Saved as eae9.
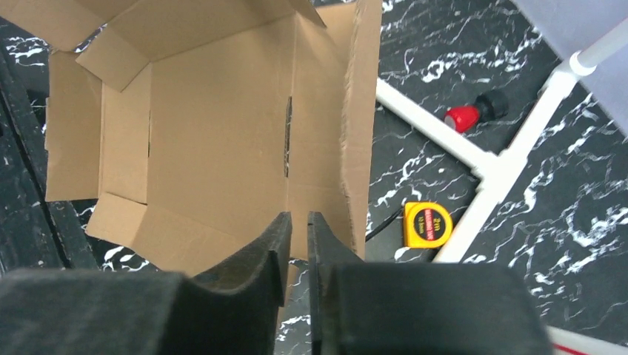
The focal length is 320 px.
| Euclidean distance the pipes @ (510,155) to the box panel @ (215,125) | 36.2 cm. |
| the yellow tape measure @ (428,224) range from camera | 39.4 cm. |
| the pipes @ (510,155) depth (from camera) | 40.9 cm. |
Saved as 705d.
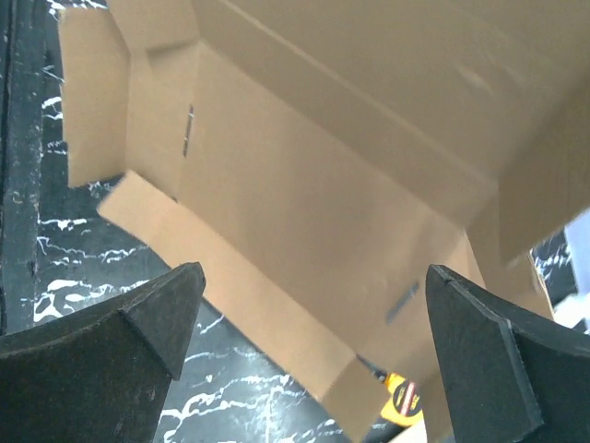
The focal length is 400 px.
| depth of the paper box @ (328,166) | 31.4 cm. |
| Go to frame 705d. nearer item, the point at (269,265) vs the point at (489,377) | The point at (489,377). |
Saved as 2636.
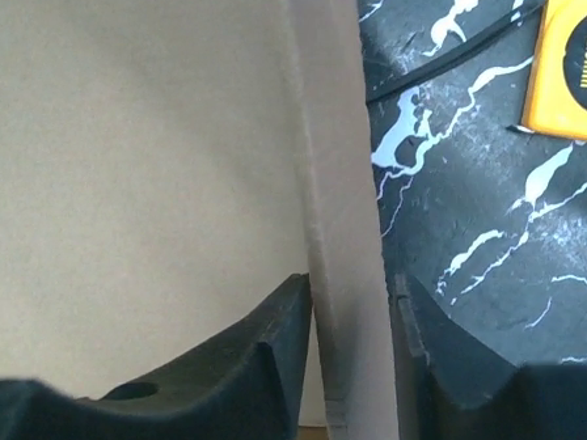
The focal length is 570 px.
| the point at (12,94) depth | 24.5 cm. |
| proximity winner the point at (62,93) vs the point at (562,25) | The point at (562,25). |
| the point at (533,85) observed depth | 19.4 cm. |
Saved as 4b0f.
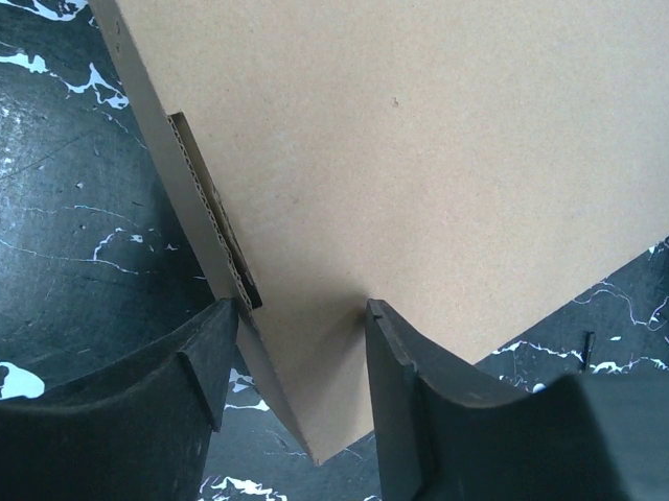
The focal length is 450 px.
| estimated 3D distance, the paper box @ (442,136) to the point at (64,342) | 15.9 cm. |
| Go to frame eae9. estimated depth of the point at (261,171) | 26.0 cm. |
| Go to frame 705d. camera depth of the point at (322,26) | 22.7 cm. |
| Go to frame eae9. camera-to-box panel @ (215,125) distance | 29.9 cm. |
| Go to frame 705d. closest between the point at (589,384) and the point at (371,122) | The point at (589,384). |
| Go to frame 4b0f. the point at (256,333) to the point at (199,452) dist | 4.4 cm. |
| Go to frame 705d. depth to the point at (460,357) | 10.7 cm. |
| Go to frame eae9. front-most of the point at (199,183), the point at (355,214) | The point at (355,214). |
